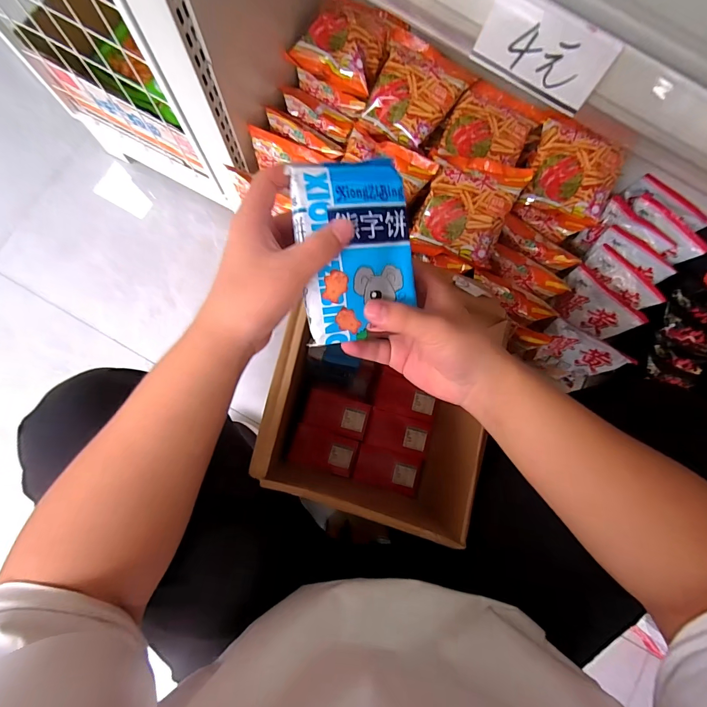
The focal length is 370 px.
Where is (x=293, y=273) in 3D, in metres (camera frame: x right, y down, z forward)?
(-0.042, -0.056, 0.259)

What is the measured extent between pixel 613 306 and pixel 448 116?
1.289 ft

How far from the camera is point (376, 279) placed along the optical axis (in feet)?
0.94

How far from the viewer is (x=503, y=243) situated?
59.4 centimetres

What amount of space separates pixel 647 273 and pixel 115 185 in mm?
1048

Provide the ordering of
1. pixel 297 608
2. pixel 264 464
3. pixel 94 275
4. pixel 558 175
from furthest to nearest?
pixel 94 275
pixel 558 175
pixel 264 464
pixel 297 608

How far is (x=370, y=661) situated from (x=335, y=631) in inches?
1.45

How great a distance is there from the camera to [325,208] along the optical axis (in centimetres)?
26.9

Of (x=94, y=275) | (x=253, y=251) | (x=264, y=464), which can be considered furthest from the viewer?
(x=94, y=275)

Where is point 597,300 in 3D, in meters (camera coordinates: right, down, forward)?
(0.396, -0.085, 0.597)

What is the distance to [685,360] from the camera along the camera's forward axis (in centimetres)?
59.2

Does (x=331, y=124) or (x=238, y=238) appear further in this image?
(x=331, y=124)

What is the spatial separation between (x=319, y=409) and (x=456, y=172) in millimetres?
412

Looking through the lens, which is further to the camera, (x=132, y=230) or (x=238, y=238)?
(x=132, y=230)

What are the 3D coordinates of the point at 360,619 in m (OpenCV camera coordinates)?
(0.006, 0.228, 0.316)

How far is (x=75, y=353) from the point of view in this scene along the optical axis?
29.94 inches

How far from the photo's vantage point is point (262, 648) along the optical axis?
281 mm

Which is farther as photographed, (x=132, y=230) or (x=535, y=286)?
(x=132, y=230)

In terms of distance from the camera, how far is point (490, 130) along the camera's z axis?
54.3 cm

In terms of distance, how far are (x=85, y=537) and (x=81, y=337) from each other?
0.65 metres

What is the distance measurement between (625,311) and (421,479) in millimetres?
418

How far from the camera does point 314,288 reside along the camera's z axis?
273mm

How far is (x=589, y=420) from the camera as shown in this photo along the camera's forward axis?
289mm
